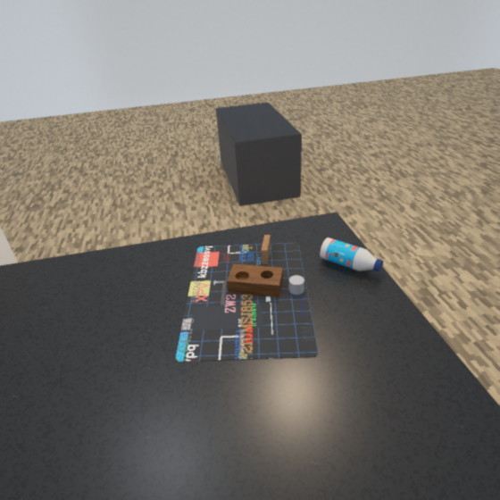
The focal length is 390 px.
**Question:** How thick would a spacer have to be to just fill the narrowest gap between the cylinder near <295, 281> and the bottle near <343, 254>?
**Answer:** ~110 mm

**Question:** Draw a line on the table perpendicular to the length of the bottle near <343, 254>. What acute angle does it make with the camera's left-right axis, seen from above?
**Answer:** ~52 degrees

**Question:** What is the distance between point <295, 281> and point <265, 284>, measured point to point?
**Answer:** ~72 mm

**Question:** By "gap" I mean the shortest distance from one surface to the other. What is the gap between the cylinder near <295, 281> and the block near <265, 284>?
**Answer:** ~18 mm

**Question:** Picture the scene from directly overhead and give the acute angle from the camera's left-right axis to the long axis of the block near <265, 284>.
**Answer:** ~11 degrees

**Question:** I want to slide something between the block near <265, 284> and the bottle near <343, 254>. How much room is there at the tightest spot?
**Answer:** ~120 mm

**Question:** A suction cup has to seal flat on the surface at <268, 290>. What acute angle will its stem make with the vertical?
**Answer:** ~90 degrees

